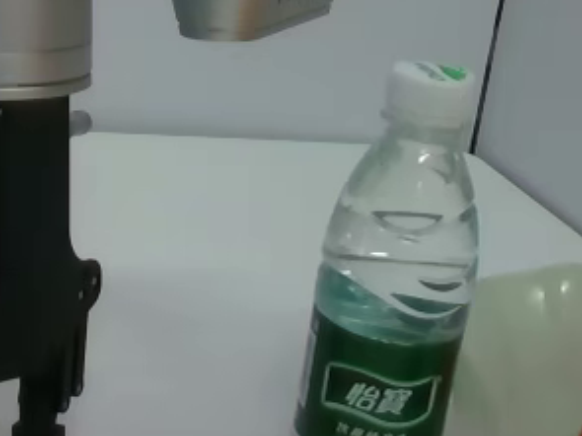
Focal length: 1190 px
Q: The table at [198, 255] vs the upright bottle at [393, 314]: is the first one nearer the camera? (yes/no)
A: no
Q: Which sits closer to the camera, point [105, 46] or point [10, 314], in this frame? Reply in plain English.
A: Weighing point [105, 46] against point [10, 314] for camera distance, the nearer is point [10, 314].
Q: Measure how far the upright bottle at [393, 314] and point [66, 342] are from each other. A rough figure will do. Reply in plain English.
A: In the real scene, the upright bottle at [393, 314] and point [66, 342] are separated by 12cm, point to point.
